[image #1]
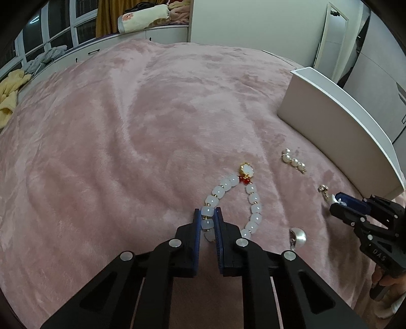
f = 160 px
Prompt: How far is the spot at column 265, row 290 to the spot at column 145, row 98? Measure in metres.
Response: 0.249 metres

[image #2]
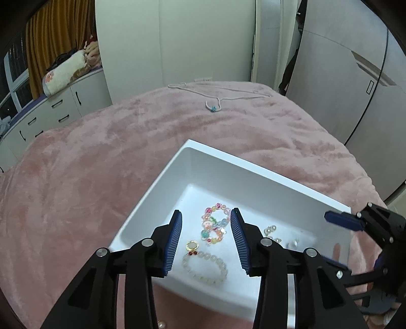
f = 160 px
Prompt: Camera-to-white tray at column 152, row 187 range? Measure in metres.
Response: 0.181 metres

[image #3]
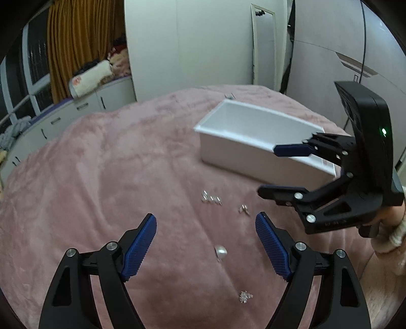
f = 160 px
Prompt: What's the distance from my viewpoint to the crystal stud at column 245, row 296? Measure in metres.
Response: 0.171 metres

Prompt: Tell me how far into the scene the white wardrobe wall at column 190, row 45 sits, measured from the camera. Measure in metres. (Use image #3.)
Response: 0.946 metres

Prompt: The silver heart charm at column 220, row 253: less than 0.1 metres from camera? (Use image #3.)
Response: no

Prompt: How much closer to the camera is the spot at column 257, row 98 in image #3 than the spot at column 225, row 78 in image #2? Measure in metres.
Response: 0.519 metres

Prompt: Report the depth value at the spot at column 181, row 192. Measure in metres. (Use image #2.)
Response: 0.277 metres

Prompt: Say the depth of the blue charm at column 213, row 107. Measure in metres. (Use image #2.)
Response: 0.421 metres

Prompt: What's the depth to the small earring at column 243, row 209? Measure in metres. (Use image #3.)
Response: 0.279 metres

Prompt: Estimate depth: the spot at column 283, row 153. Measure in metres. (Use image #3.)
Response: 0.198 metres

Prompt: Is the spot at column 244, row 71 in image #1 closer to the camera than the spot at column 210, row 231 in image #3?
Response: no

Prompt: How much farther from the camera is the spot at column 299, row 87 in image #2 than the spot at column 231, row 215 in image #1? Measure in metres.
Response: 1.144 metres

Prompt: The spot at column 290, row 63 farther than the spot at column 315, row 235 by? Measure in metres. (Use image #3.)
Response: 1.128 metres

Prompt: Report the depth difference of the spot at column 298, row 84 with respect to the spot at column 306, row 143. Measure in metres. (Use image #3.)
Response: 1.247 metres

